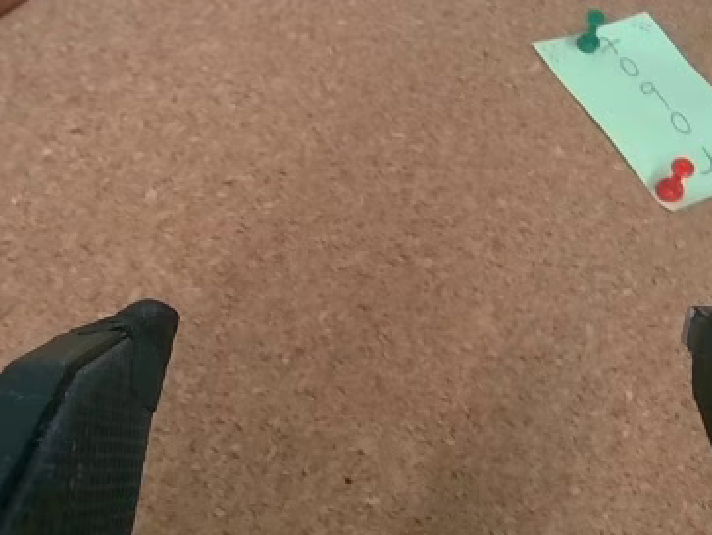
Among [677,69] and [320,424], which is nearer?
[320,424]

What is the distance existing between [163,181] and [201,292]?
3.6cm

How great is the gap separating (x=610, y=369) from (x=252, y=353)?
0.09m

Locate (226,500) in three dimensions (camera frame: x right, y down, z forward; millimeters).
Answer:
(-27, 49, 163)

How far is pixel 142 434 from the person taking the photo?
0.10 metres

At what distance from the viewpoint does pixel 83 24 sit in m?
0.23

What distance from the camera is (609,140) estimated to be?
0.24m

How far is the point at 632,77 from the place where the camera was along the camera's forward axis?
0.834ft

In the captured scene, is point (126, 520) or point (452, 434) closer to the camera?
point (126, 520)

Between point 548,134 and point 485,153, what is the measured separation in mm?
23

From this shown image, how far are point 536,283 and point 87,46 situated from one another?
0.483 ft

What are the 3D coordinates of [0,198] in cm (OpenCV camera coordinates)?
(-9.0, -1.7, 19.6)

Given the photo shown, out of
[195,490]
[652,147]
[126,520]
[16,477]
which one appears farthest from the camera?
[652,147]

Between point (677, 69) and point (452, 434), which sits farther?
point (677, 69)

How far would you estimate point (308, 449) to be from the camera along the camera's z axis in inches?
6.76

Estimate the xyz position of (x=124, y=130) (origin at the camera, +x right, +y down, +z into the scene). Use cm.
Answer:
(-6.4, -3.8, 21.4)

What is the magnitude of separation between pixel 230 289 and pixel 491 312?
0.216ft

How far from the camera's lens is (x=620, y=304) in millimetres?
204

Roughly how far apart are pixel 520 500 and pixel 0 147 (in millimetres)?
159

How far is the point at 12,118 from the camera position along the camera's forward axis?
0.692ft

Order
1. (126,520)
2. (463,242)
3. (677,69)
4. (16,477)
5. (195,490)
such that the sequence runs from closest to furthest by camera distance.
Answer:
1. (16,477)
2. (126,520)
3. (195,490)
4. (463,242)
5. (677,69)

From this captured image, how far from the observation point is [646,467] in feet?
0.59

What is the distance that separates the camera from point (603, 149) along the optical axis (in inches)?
9.24
